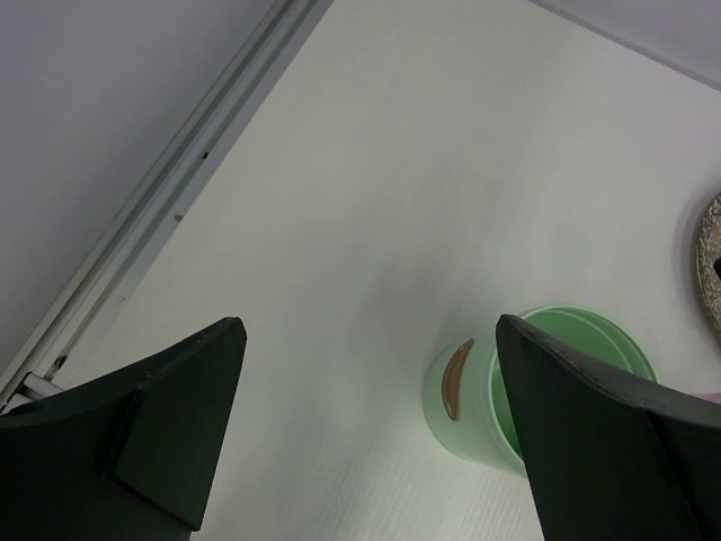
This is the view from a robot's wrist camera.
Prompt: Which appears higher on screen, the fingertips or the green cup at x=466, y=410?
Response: the fingertips

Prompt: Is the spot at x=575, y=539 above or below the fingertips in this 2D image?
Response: below

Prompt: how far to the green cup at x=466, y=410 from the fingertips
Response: 15.5 cm

